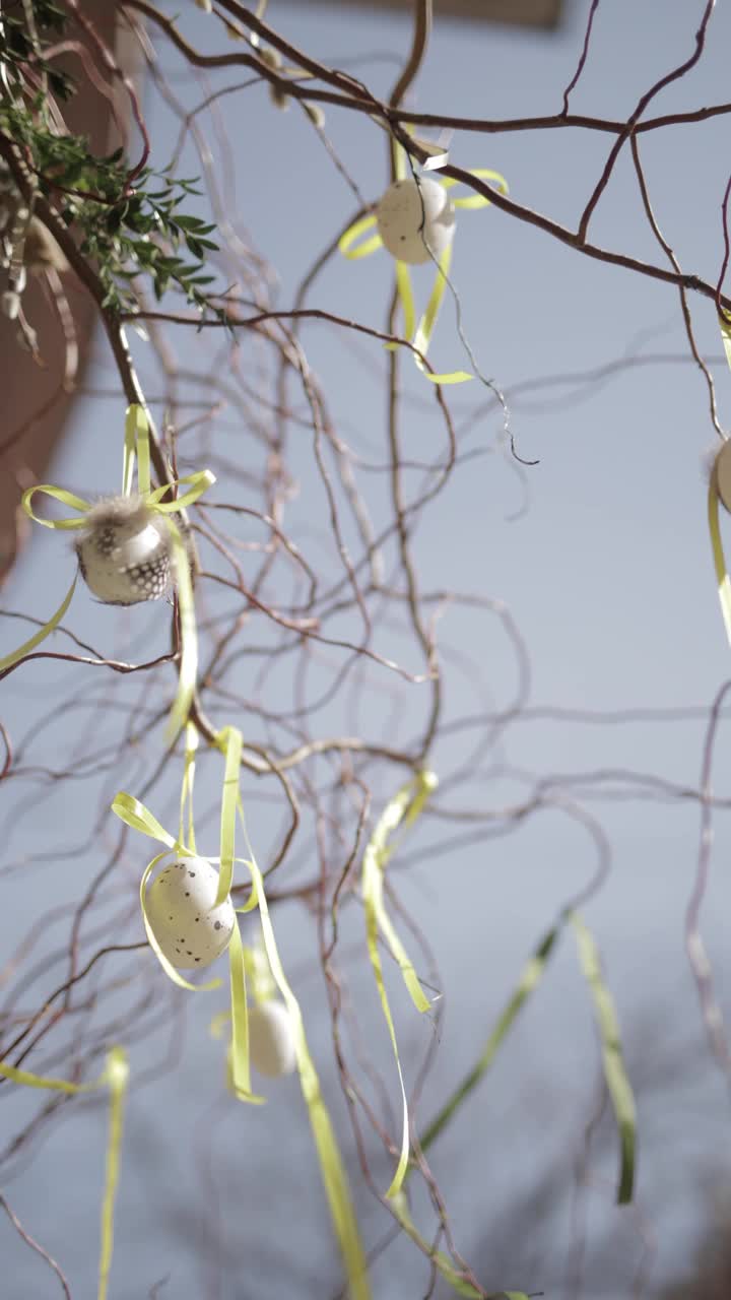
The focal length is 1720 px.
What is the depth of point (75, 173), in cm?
62.8
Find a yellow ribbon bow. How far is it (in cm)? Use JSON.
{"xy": [403, 273], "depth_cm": 69.9}
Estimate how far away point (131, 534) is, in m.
0.593
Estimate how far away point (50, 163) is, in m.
0.648
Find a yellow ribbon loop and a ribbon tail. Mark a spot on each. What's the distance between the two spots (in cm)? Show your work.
Yellow ribbon loop: at (382, 924), depth ≈ 72.5 cm
Ribbon tail: at (186, 640), depth ≈ 58.2 cm
Gap across the image ≈ 13.7 cm
Depth gap = 72.5 - 58.2 = 14.3 cm
Total distance = sqrt(gap across the image^2 + depth gap^2) = sqrt(13.7^2 + 14.3^2) = 19.8 cm
